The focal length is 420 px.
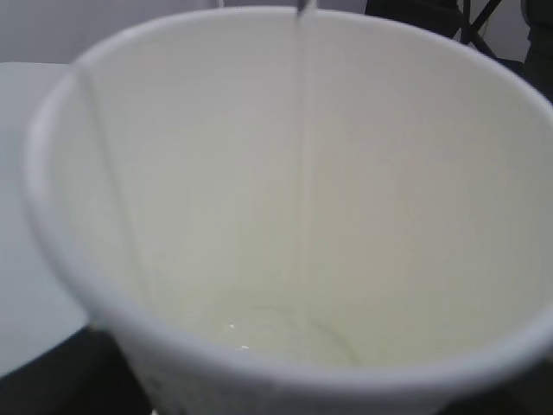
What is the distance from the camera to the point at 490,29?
2.175 metres

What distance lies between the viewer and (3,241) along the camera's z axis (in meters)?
0.301

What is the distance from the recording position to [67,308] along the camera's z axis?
0.837 ft

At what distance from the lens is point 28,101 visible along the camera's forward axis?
0.494m

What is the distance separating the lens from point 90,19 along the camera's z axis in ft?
2.123

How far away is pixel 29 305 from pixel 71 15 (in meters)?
0.524

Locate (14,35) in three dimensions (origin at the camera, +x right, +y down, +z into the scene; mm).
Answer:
(-375, -227, 613)

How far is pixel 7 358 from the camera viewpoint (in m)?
0.227

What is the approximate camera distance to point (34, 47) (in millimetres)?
629

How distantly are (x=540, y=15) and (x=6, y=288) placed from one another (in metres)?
0.417

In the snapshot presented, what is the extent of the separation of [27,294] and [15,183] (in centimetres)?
13.7

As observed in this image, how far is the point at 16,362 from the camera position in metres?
0.226

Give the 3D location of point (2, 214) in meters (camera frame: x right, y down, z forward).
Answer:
(-0.208, 0.016, 0.325)

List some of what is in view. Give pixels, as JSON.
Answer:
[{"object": "paper cup", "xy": [295, 216]}]
